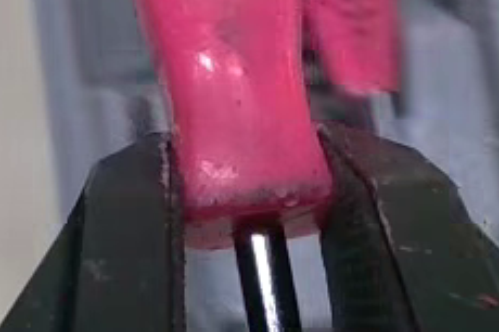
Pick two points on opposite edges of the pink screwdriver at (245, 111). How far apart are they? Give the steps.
True size ≈ 1.5 cm
Edges: (172, 123), (304, 102)
Size in pixels = √((304 - 172)² + (123 - 102)²) = 134 px
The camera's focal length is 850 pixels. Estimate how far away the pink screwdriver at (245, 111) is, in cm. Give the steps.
Distance = focal length · true size / size in pixels = 850 · 1.5 / 134 = 9.5 cm
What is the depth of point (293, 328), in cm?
8.7
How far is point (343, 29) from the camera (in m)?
0.194
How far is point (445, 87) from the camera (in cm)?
19.7
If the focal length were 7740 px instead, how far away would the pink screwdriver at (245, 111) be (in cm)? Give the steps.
Distance = focal length · true size / size in pixels = 7740 · 1.5 / 134 = 86.6 cm
